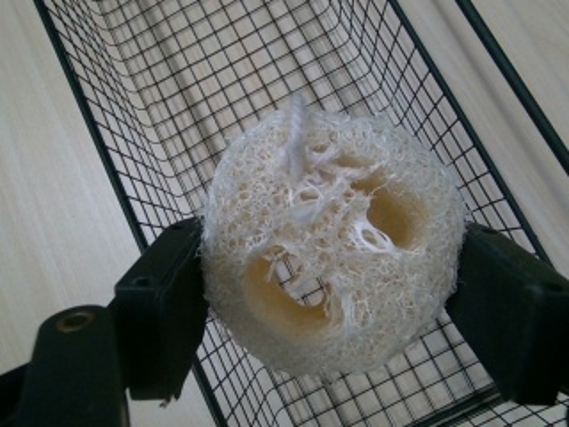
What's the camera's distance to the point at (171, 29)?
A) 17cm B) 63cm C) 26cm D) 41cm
C
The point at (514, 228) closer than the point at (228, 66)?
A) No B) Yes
B
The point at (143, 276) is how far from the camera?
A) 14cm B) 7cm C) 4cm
B
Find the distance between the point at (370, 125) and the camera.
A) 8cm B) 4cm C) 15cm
A
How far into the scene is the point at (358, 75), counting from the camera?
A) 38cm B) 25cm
B
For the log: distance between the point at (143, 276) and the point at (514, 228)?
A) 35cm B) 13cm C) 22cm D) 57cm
C
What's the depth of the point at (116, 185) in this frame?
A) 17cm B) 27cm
A
